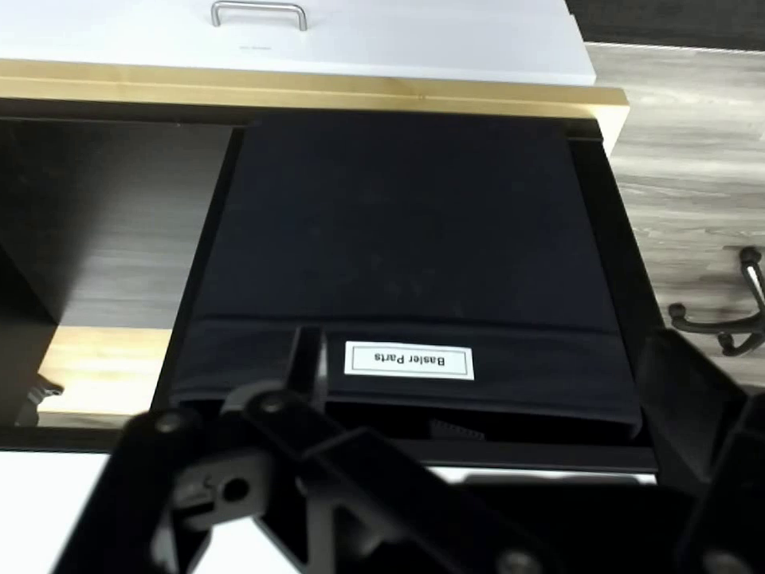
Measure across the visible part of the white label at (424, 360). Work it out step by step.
True size: about 8.9 cm
Edge pixels: (345, 357), (472, 363)
Size in pixels = sqrt((472 - 345)^2 + (363 - 357)^2) = 127 px
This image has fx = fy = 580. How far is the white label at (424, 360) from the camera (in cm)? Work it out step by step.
Distance = focal length * true size / size in pixels = 580 * 8.9 / 127 = 40.6 cm
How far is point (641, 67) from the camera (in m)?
1.618
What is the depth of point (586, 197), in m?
0.553
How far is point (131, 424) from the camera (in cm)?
10.7
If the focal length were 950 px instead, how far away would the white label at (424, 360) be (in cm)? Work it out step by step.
Distance = focal length * true size / size in pixels = 950 * 8.9 / 127 = 66.6 cm
